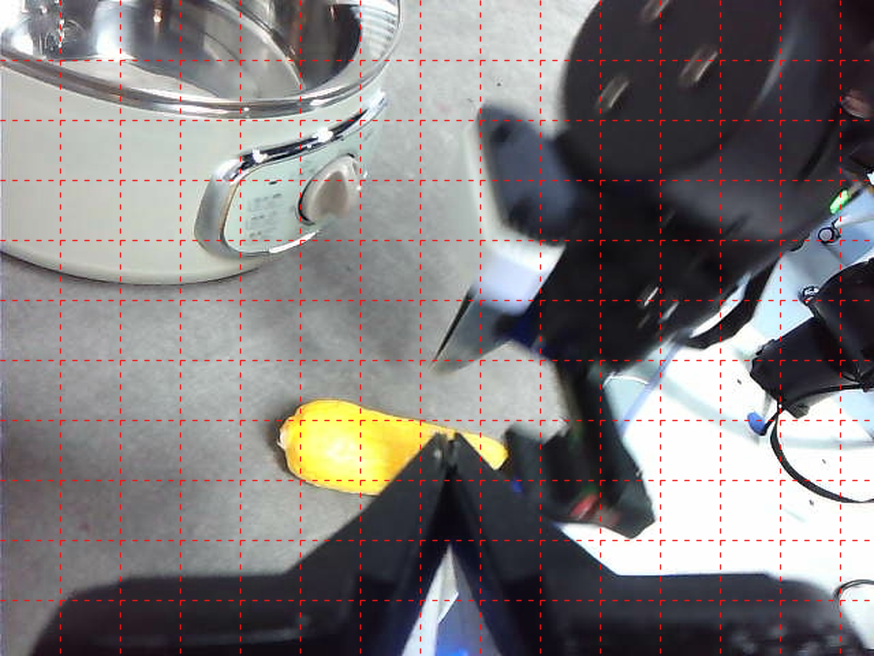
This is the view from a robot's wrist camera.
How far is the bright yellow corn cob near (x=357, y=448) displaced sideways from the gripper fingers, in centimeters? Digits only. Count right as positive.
-5

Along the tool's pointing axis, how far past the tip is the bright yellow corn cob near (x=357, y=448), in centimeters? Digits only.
16

